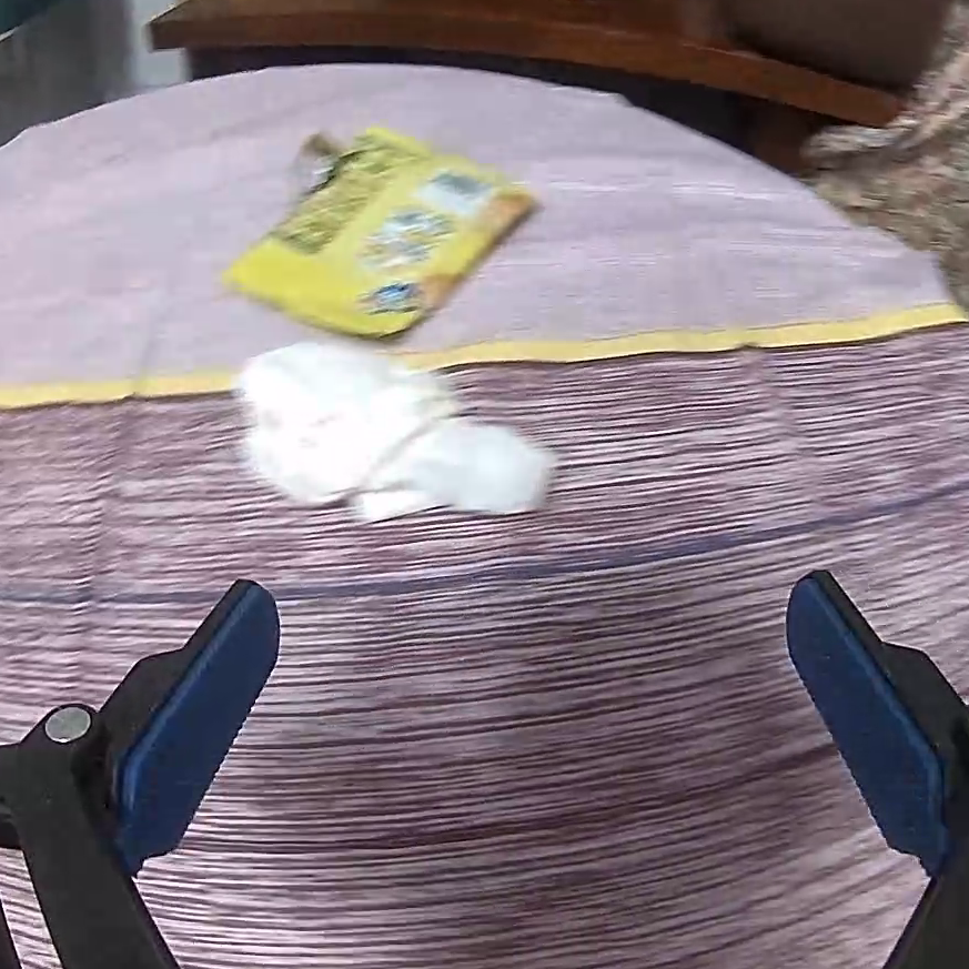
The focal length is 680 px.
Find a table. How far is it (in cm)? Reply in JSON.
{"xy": [643, 815], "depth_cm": 15.1}
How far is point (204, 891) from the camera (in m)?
0.124
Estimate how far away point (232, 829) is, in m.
0.138
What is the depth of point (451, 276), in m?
0.278
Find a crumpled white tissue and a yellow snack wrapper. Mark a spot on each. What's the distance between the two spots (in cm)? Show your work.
Crumpled white tissue: at (390, 440), depth ≈ 20.9 cm
Yellow snack wrapper: at (382, 231), depth ≈ 28.9 cm
Offset across the image ≈ 8.8 cm
Depth offset = 28.9 − 20.9 = 8.0 cm
Total distance = √(offset across the image² + depth offset²) = √(8.8² + 8.0²) = 11.9 cm
